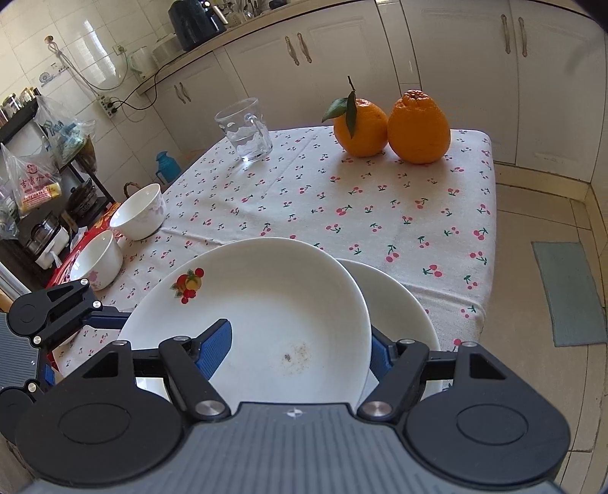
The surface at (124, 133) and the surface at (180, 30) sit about 79.4 centimeters from each other.
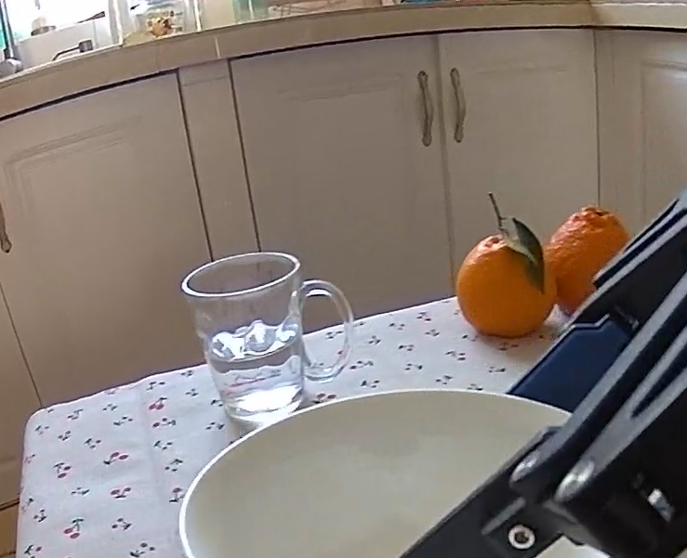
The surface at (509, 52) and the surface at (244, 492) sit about 127.2 centimeters from each other.
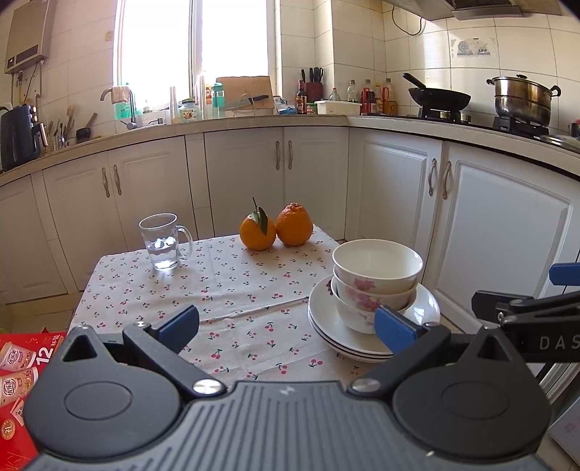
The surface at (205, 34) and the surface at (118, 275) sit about 168.3 centimeters from each other.
